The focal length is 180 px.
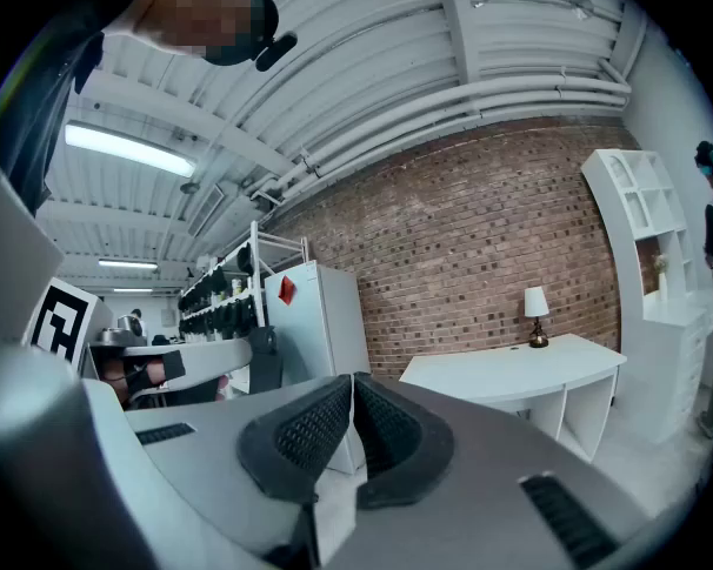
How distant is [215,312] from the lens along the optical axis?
1.40 meters

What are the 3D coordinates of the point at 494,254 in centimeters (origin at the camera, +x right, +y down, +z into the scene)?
(98.1, -21.4, 107.0)

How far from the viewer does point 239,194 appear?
5.315ft

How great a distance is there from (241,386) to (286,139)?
7.311 ft

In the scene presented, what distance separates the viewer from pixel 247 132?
3.807 ft

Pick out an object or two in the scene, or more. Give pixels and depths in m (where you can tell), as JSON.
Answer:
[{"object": "desk", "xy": [508, 374], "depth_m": 0.703}, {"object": "small lamp", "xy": [537, 304]}]

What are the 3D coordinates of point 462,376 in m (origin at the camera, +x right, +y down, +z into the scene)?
(0.596, 0.515, 0.849)

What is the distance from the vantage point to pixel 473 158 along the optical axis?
1.10 meters

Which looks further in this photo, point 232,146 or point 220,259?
point 220,259

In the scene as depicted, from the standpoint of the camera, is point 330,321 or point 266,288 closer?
point 330,321

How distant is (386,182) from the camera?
1442 mm

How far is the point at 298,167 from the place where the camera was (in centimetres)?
135.1

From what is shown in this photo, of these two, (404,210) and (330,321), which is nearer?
(330,321)

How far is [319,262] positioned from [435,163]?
139.3 cm

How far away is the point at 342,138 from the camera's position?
1154mm

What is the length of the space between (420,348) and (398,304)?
0.38 metres

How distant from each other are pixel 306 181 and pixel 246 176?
828mm

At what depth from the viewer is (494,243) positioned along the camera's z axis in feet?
3.50
